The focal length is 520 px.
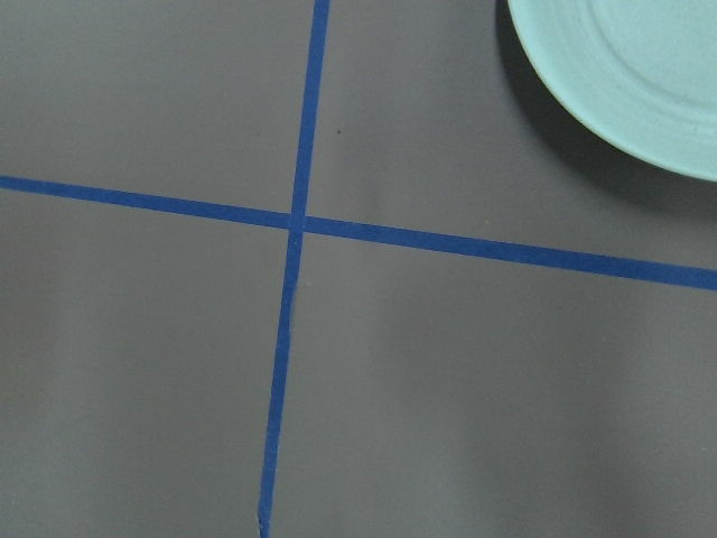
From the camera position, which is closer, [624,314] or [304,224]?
[624,314]

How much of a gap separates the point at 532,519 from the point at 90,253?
0.346 metres

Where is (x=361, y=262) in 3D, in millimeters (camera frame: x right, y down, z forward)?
(2, -3, 317)

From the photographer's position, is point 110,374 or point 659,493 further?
point 110,374

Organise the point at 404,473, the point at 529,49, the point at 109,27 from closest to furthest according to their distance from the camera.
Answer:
the point at 529,49
the point at 404,473
the point at 109,27

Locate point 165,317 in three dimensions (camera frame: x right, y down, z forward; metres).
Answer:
(-0.136, 0.036, 0.364)

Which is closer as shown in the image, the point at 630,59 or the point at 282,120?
the point at 630,59

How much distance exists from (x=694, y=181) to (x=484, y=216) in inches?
4.11

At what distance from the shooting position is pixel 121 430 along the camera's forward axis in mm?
383

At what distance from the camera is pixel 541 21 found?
0.843 ft

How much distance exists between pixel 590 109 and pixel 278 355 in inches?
9.07

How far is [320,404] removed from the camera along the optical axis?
1.087 feet

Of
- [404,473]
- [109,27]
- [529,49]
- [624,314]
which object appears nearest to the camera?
[529,49]

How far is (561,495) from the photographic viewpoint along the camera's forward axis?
11.40 inches

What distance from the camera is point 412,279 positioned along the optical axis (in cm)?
30.7

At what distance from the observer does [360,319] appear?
319 millimetres

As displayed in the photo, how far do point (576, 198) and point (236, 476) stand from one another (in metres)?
0.280

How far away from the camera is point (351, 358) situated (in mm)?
323

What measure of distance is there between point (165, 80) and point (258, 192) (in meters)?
0.104

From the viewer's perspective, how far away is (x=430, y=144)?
29.9 cm

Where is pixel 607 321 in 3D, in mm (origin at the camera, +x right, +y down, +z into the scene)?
(133, 29, 276)

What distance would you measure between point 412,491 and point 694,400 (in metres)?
0.164

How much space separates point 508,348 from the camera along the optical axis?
0.293 m
